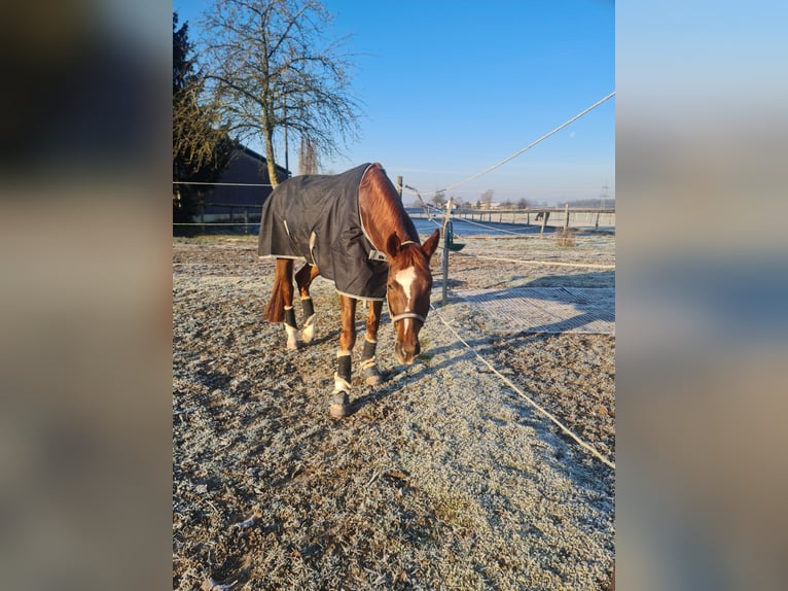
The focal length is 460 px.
> Range to the chestnut horse located at (349, 257)?
(a) 20 ft
(b) 10 ft
(c) 5 ft
(d) 39 ft
b
